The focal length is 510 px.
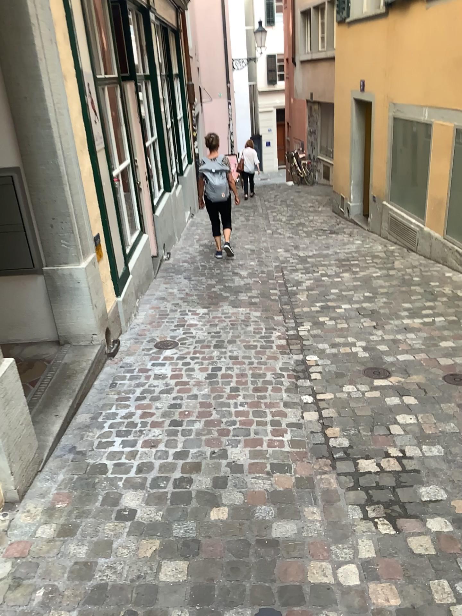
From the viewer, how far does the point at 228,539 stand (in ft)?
6.66

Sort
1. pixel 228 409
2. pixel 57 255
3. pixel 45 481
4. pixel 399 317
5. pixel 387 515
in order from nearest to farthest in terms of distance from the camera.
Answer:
pixel 387 515 → pixel 45 481 → pixel 228 409 → pixel 57 255 → pixel 399 317

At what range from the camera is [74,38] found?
11.0 ft

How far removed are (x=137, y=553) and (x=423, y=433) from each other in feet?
5.17

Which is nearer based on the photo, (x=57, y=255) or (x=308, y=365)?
(x=57, y=255)

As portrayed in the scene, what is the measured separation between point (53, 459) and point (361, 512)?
1494 mm

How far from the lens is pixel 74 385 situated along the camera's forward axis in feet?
10.5

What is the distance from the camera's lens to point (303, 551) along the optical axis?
196 cm

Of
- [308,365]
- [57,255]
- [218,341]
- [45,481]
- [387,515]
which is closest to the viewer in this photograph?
[387,515]

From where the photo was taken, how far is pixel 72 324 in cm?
356

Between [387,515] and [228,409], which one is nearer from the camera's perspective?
[387,515]

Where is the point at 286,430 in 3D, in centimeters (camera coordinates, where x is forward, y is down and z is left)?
(281, 71, -31)

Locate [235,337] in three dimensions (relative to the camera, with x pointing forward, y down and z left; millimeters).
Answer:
(4184, 292, -48)

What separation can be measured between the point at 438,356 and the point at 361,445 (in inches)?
53.3

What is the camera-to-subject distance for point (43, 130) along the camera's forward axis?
3.04 metres

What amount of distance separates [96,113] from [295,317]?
2.34 m

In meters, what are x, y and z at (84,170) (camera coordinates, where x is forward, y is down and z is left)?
(3.43, -0.88, 0.98)

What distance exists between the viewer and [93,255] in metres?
3.52

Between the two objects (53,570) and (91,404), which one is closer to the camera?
(53,570)

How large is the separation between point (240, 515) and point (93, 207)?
2347 mm

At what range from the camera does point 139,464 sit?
8.27 ft

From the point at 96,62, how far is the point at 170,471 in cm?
281

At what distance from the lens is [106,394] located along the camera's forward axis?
3.25m
